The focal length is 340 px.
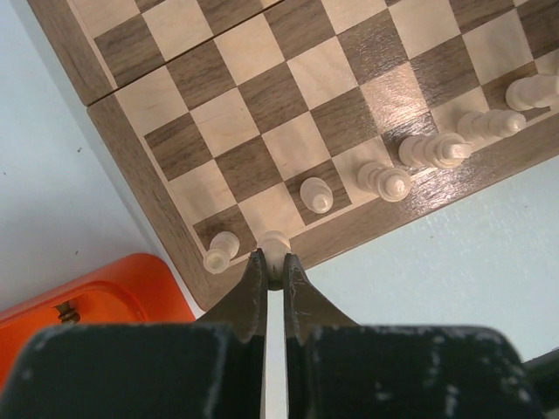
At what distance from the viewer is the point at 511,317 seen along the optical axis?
0.784 ft

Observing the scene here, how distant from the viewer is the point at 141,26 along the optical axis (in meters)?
0.186

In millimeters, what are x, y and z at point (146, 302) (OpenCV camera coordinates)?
(-77, 51, 193)

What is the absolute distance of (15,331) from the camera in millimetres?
242

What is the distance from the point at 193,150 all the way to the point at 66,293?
10.7cm

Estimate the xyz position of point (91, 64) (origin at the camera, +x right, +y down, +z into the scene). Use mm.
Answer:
(-108, -83, 190)

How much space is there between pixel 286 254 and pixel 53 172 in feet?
0.603

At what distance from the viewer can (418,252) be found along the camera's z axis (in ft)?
0.761

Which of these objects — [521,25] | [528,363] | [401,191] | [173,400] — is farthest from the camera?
[528,363]

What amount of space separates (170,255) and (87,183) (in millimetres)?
79

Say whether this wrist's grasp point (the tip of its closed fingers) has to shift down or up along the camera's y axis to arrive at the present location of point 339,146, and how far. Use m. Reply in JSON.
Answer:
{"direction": "up", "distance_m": 0.055}

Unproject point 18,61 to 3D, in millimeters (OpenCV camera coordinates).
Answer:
(-167, -95, 214)

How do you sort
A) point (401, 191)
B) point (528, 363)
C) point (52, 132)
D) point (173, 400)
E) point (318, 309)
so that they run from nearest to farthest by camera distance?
point (173, 400)
point (318, 309)
point (401, 191)
point (52, 132)
point (528, 363)

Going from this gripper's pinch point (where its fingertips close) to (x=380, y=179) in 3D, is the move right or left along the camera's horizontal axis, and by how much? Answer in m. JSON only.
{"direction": "right", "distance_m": 0.047}

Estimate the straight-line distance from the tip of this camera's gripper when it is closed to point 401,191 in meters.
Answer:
0.062

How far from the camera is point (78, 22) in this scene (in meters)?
0.187

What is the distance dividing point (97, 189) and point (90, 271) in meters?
0.059

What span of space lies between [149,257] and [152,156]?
0.238 ft

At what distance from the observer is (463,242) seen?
0.230 meters

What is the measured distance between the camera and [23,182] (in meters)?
0.228

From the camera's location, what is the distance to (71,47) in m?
0.189

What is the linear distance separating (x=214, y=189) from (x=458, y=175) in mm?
143

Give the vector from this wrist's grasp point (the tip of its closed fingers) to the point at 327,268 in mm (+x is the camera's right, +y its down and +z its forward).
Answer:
(33, 21, 86)

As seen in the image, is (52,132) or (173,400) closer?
(173,400)

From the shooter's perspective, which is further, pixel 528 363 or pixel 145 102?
pixel 528 363

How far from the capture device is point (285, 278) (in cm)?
11.0

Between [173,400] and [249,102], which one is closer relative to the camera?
[173,400]
